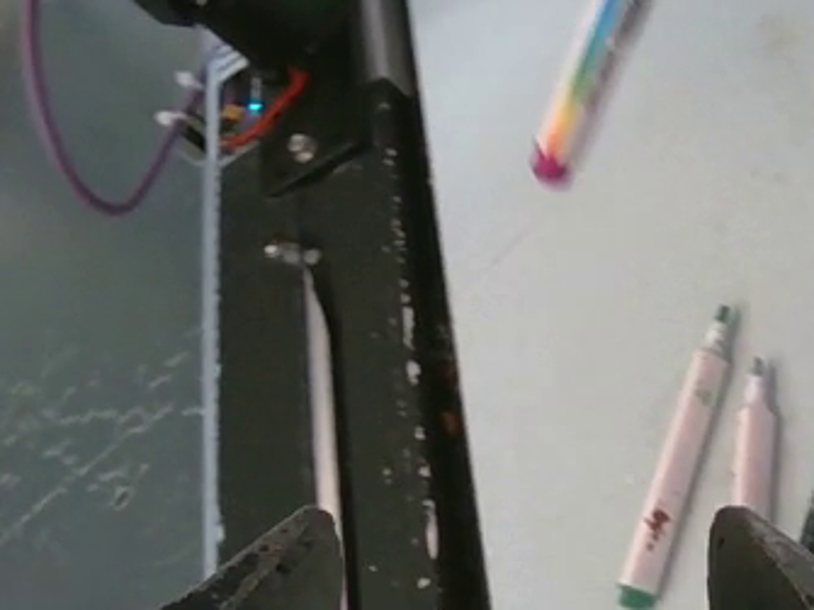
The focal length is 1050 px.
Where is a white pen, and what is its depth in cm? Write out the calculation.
Position in the image: (686, 443)
Edges: (632, 608), (728, 307)
Size in pixels = √((728 − 632)² + (608 − 307)²) = 316 px
Real size ≈ 11.3 cm
Depth = focal length × real size ÷ size in pixels = 1050 × 11.3 ÷ 316 = 37.5 cm
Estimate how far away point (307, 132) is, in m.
0.543
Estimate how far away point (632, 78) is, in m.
0.445
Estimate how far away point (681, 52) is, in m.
0.434
